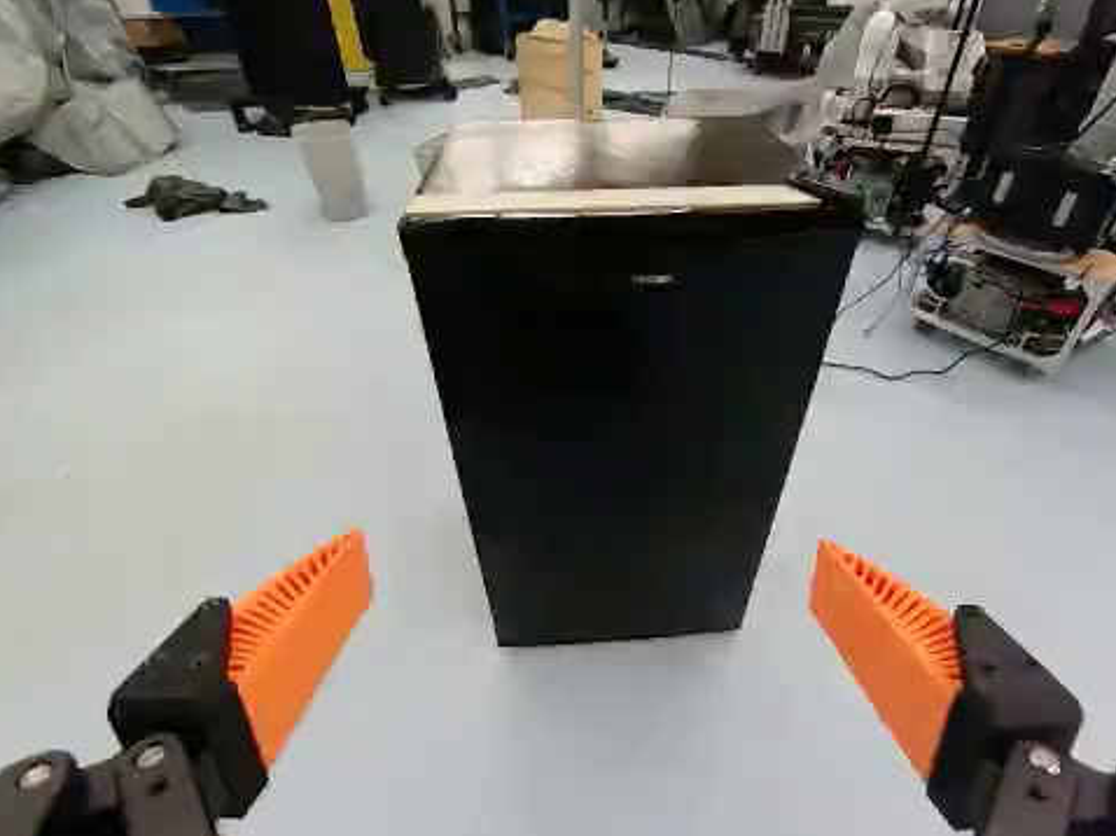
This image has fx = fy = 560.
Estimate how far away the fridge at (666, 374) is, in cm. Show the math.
Physical size: about 45.7 cm
Opposite edges: (436, 387), (821, 366)
Size in pixels = sqrt((821 - 436)^2 + (387 - 366)^2) = 386 px
Distance = focal length * physical size / size in pixels = 560 * 45.7 / 386 = 66.3 cm
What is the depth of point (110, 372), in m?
1.736
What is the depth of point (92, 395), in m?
1.642
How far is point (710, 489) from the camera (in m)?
0.793
